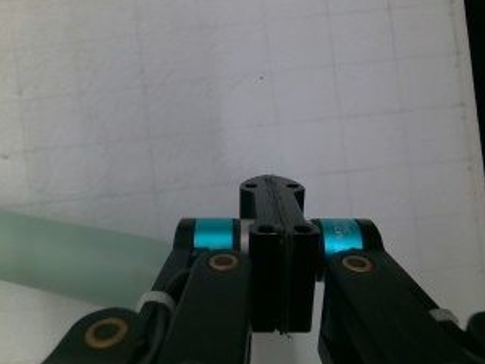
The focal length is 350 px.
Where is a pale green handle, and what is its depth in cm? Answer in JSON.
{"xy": [94, 266], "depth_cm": 10.2}
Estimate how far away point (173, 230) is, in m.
0.131
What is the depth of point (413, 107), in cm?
13.1
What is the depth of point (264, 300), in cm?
7.4
